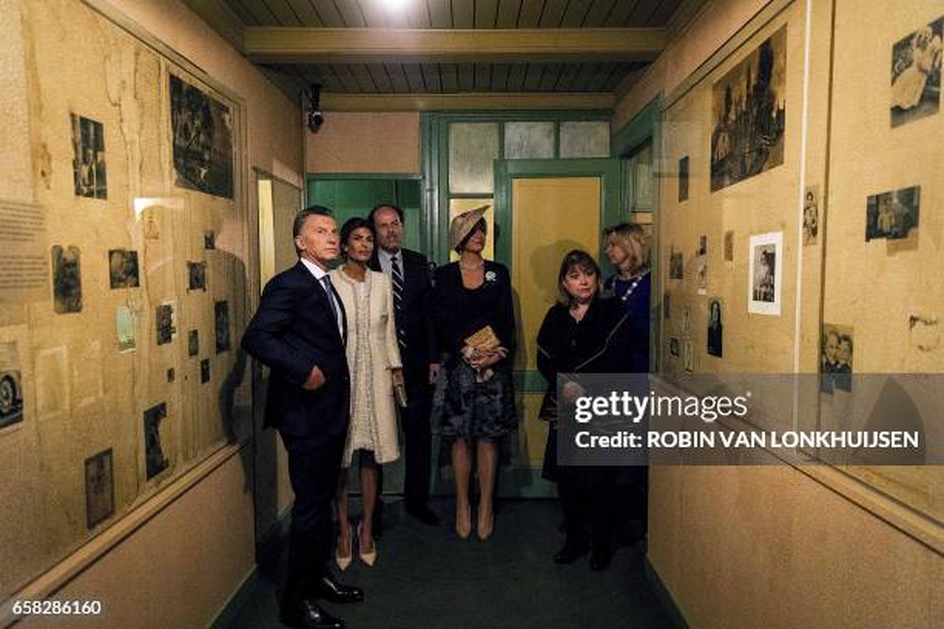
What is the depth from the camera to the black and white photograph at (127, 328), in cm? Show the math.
Edges: (126, 305), (125, 351)
True size across the line of sight ≈ 13.3 cm
Apparent size = √((126 - 125)² + (351 - 305)²) = 46 px
Focal length ≈ 620 px
Distance = focal length · true size / apparent size = 620 · 13.3 / 46 = 179.3 cm
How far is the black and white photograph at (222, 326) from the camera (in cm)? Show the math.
Edges: (221, 300), (223, 352)
True size across the line of sight ≈ 21.1 cm
Apparent size = √((223 - 221)² + (352 - 300)²) = 52 px
Distance = focal length · true size / apparent size = 620 · 21.1 / 52 = 251.6 cm
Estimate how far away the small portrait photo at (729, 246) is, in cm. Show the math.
Edges: (729, 230), (728, 261)
True size across the line of sight ≈ 9.9 cm
Apparent size = √((729 - 728)² + (261 - 230)²) = 31 px
Distance = focal length · true size / apparent size = 620 · 9.9 / 31 = 198.0 cm
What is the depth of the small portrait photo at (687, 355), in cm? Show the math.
Edges: (687, 337), (688, 372)
True size across the line of sight ≈ 13.1 cm
Apparent size = √((688 - 687)² + (372 - 337)²) = 35 px
Distance = focal length · true size / apparent size = 620 · 13.1 / 35 = 232.1 cm
